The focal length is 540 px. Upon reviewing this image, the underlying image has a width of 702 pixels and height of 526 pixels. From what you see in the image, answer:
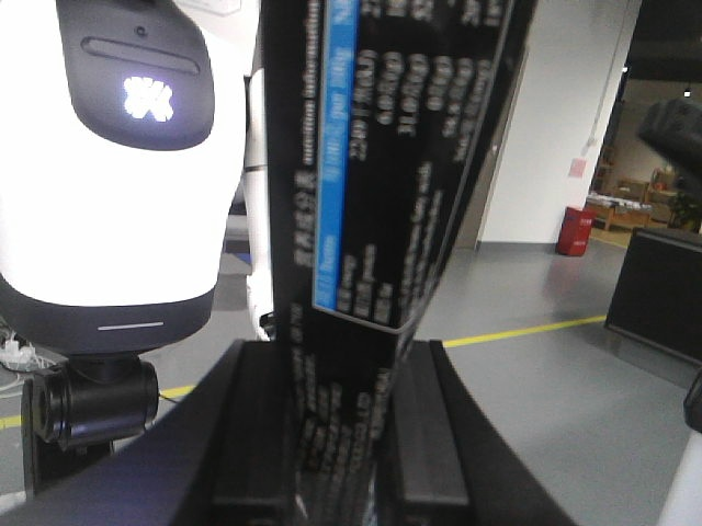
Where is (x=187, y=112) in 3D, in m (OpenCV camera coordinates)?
(-0.176, -0.148, 0.637)

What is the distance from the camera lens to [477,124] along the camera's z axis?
5.9 cm

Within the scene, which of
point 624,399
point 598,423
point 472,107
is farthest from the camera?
point 624,399

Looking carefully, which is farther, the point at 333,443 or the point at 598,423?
the point at 598,423

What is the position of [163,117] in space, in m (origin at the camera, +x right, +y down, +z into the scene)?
(-0.197, -0.137, 0.618)

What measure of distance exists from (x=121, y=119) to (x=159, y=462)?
58.1 centimetres

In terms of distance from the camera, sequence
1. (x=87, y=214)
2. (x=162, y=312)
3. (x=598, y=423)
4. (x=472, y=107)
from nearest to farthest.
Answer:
(x=472, y=107) < (x=87, y=214) < (x=162, y=312) < (x=598, y=423)

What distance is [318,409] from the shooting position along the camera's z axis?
84 mm

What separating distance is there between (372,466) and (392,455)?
0.042ft

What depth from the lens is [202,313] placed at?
2.334ft

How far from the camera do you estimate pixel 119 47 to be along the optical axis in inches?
24.01

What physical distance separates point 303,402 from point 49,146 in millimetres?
586

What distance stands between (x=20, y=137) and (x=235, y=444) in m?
0.60

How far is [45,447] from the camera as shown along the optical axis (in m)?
0.80

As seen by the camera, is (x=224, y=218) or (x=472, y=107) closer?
(x=472, y=107)

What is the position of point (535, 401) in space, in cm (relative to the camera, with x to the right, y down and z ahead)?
(92.2, 76.1, 253.7)

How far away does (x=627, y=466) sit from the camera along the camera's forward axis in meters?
2.12

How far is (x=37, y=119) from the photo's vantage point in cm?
57.0

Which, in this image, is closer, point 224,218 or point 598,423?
point 224,218

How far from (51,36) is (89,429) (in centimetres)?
48.6

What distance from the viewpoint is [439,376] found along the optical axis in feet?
0.32

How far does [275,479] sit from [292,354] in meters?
0.02

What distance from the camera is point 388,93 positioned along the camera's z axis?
0.06 meters
